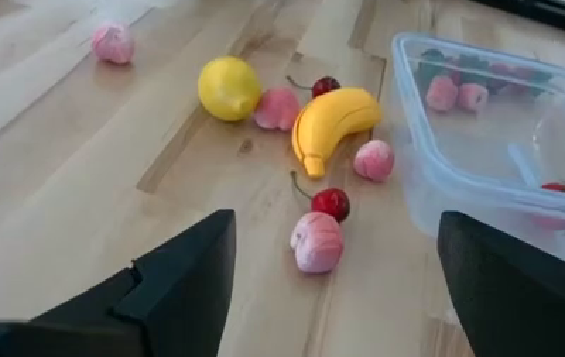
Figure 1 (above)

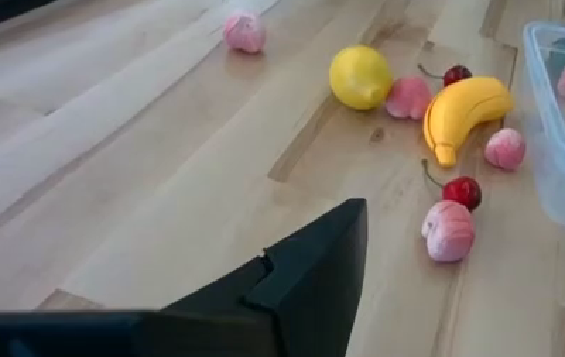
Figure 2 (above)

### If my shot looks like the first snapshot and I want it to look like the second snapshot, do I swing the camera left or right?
Left

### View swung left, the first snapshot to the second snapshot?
Yes

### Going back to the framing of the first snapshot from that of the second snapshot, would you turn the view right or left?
Right

